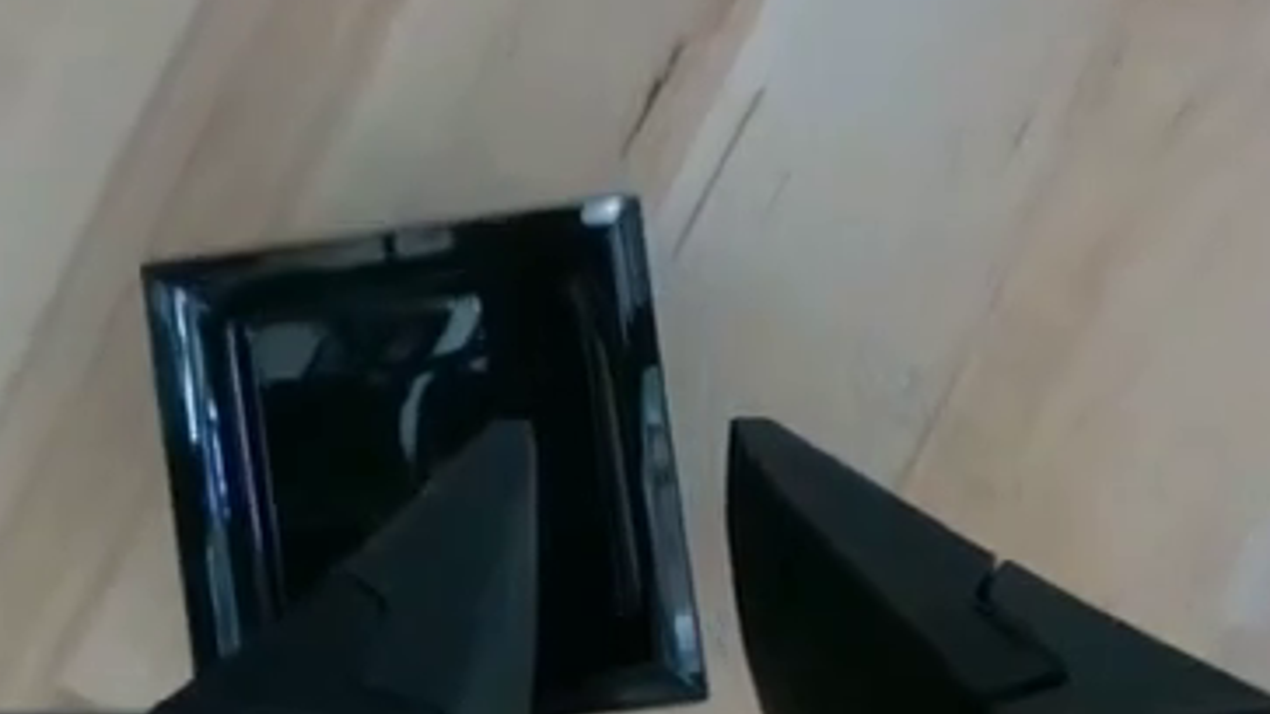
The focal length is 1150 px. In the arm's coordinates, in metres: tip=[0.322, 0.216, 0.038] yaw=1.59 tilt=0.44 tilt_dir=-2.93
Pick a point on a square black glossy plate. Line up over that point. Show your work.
Square black glossy plate: pixel (355, 348)
Spot straight below the gripper: (655, 458)
Gap right in the image ≈ -0.037 m
Gap up in the image ≈ 0.014 m
Image right, in the arm's axes = (cos(yaw), sin(yaw)) = (cos(1.59), sin(1.59)) = (-0.019, 1.000)
Image up, in the arm's axes = (-sin(yaw), cos(yaw)) = (-1.000, -0.019)
Move = gap right × image right + gap up × image up = -0.037 × (-0.019, 1.000) + 0.014 × (-1.000, -0.019) = (-0.013, -0.037) m
Target = tip + move = (0.322, 0.216) + (-0.013, -0.037) = (0.309, 0.179) m
Length of the move = √((-0.013)² + (-0.037)²) = 0.039 m
Lined up before the move (within 0.02 m)? 0.039 ≥ 0.02, so no
